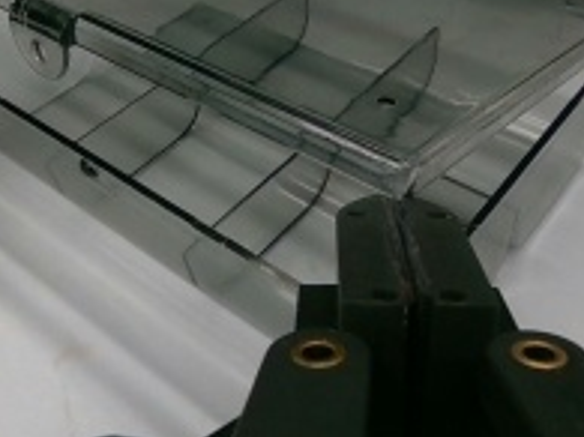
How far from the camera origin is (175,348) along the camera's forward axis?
0.585 feet

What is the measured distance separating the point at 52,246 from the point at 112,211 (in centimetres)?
3.6

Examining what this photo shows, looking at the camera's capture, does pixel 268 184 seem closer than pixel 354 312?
No

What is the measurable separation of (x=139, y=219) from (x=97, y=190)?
0.050 feet

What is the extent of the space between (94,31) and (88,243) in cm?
6.9

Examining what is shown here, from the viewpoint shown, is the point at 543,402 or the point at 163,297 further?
the point at 163,297

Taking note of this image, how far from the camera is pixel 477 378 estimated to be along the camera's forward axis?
0.070 meters

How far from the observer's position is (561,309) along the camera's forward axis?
17.2cm

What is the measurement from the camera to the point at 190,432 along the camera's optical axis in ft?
0.531

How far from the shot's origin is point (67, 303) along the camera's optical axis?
19.3 cm

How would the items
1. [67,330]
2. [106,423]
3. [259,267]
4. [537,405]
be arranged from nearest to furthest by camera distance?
1. [537,405]
2. [259,267]
3. [106,423]
4. [67,330]

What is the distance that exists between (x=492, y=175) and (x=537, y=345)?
0.146 meters

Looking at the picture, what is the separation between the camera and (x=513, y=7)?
7.35 inches

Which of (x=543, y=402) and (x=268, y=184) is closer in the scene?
(x=543, y=402)

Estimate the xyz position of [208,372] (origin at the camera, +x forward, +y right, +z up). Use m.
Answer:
(0.172, -0.022, -0.040)

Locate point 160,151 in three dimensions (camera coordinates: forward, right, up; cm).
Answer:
(22.9, -4.5, 2.3)

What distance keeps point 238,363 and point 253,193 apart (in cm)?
6.0

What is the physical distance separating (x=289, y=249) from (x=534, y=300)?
0.234ft

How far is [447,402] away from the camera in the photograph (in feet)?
0.241

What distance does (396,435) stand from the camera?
0.076 m

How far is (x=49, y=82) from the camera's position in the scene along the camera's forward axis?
254mm

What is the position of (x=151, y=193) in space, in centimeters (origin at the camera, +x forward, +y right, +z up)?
(15.4, -3.2, 0.6)

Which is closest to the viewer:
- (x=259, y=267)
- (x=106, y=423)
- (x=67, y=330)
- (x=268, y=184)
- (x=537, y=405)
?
(x=537, y=405)
